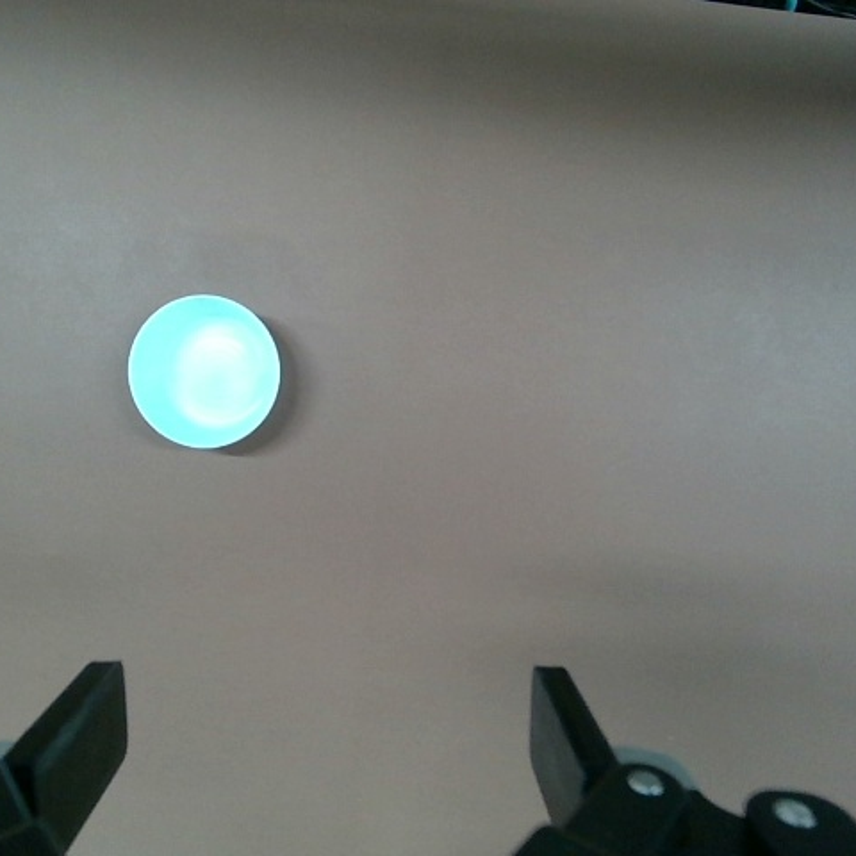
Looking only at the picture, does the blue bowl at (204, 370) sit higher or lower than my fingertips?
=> Higher.
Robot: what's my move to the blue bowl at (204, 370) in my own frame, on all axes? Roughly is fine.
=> Left by 132 millimetres, up by 62 millimetres, forward by 422 millimetres.
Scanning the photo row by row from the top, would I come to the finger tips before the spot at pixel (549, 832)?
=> Yes.
